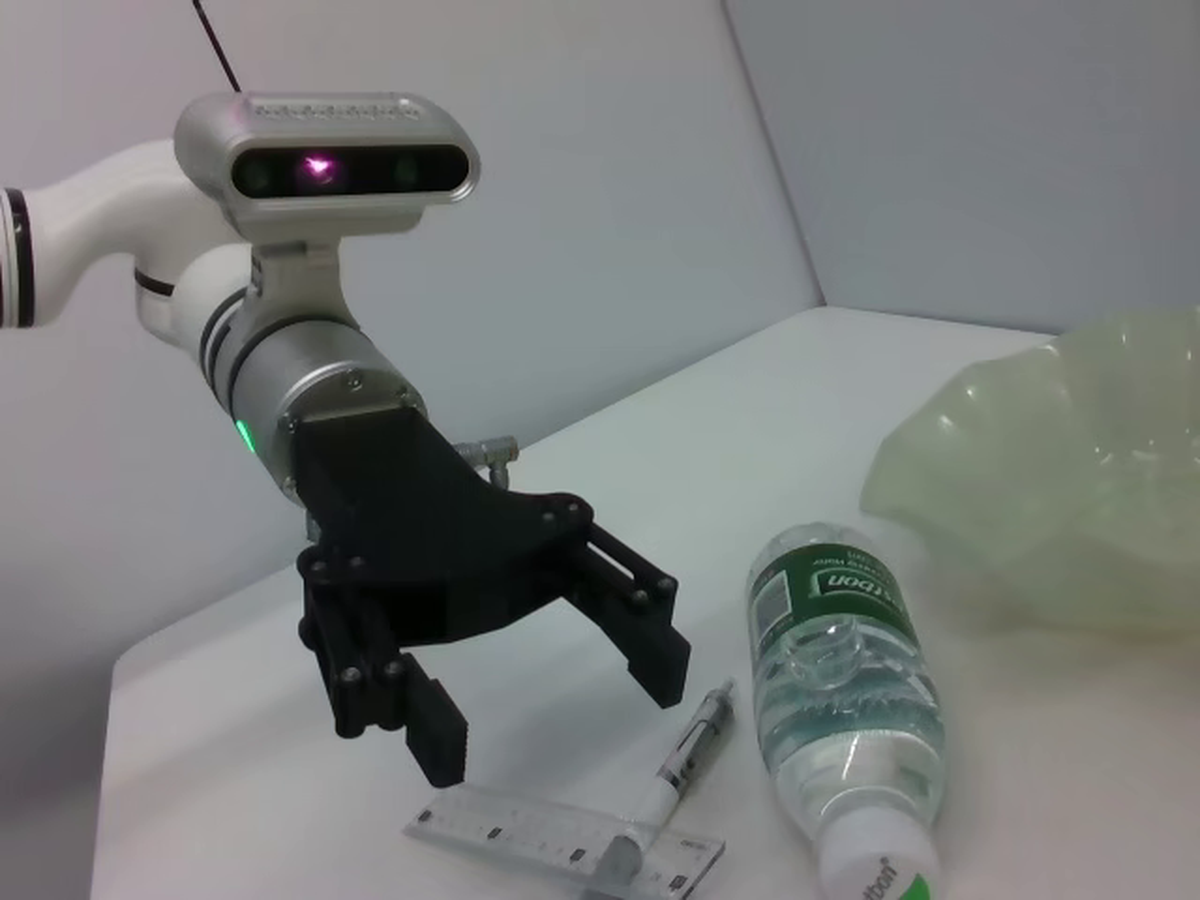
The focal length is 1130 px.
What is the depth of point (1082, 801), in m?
0.347
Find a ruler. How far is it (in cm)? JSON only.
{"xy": [561, 844], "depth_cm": 41.1}
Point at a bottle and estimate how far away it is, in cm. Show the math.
Pixel: (846, 692)
Edge pixels: (754, 720), (939, 706)
Apparent size = √((939 − 754)² + (720 − 706)²) = 186 px
Actual size ≈ 5.9 cm
Distance = focal length × actual size / apparent size = 1130 × 5.9 / 186 = 35.8 cm
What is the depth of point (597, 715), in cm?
49.1
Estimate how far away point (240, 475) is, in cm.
82.0
